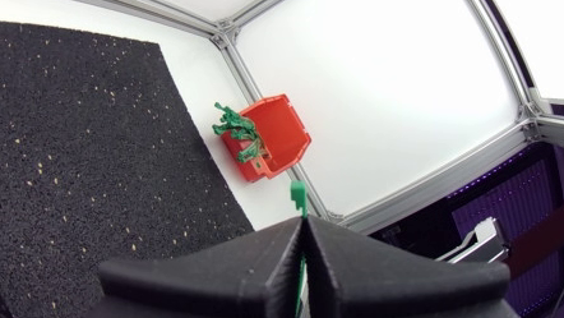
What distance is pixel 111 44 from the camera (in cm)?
37.4

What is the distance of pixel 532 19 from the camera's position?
45.7cm

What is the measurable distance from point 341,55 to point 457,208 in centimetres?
224.4

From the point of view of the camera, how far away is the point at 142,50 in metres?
0.448

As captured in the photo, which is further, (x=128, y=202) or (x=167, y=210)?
(x=167, y=210)

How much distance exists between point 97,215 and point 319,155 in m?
0.689

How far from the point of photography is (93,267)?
22.1cm

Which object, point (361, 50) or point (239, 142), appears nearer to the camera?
point (239, 142)

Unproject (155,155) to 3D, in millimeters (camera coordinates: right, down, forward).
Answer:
(-179, -4, 380)

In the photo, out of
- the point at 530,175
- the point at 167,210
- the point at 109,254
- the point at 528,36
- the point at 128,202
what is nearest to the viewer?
the point at 109,254

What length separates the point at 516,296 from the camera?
6.882ft

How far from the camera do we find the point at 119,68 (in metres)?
0.376

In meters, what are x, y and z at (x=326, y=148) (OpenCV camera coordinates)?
(0.131, -0.030, 0.859)

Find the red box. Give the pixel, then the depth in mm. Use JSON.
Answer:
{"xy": [272, 139], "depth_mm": 755}

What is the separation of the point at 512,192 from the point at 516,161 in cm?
31.2

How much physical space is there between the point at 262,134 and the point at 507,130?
2.407 ft

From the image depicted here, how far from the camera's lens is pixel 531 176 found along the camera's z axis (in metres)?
2.052

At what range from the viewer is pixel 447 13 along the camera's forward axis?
0.673 m
